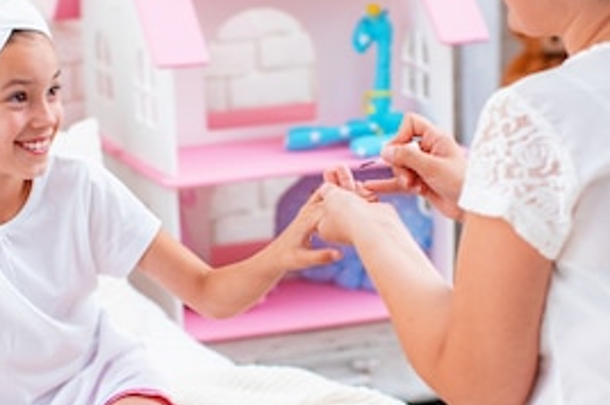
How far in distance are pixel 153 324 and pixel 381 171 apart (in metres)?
0.87

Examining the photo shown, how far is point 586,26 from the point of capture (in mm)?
1602

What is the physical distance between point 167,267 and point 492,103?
2.68 feet

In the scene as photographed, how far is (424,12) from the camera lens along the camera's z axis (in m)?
3.35

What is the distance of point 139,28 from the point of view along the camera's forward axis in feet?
10.2

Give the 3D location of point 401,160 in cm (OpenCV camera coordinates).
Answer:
(11, -5, 192)

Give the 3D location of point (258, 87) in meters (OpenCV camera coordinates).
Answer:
(-0.10, -0.25, 3.73)

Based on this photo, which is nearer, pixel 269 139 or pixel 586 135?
pixel 586 135

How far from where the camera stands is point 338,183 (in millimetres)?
1958

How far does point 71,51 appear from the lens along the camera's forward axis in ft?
11.8

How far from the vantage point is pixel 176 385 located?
2.47 m

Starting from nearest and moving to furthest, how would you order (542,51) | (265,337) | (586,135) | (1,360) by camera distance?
(586,135)
(1,360)
(265,337)
(542,51)

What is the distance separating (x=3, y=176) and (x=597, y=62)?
0.94 metres

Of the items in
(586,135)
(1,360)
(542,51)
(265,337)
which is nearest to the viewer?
(586,135)

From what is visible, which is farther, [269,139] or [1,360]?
[269,139]

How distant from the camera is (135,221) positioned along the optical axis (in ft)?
7.40

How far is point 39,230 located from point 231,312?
0.27 meters

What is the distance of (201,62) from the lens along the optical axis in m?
3.02

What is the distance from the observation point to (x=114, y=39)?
3.30 metres

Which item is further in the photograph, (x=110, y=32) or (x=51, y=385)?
(x=110, y=32)

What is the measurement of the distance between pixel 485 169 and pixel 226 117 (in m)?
2.14

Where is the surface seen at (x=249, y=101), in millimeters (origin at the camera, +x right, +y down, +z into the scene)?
(-121, -220, 3726)
